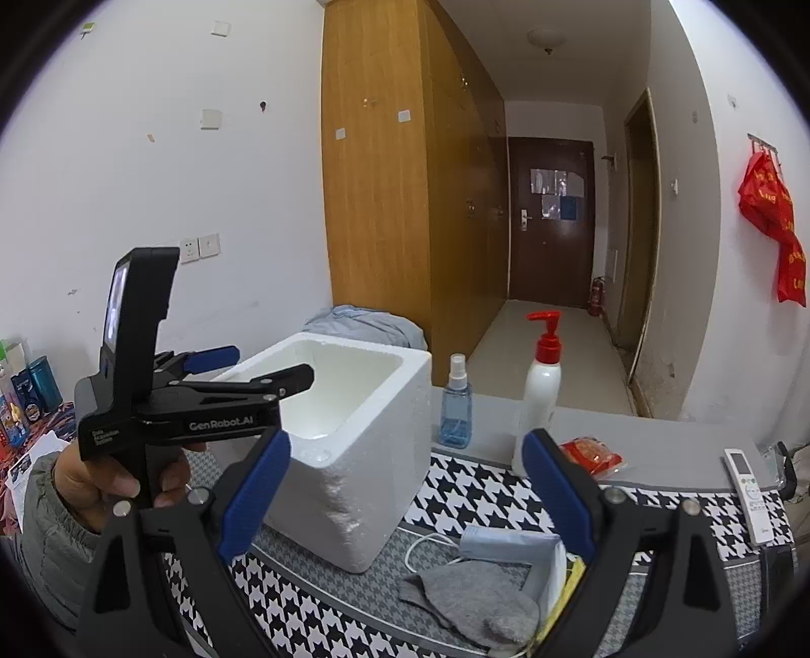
If the camera pans left, will the red packet located at (590, 453) drift toward the middle of the frame? Answer: no
To push the white pump bottle located at (540, 389) off the farther of the photo's left and right edges, which side of it do I poke, left or right? Answer: right
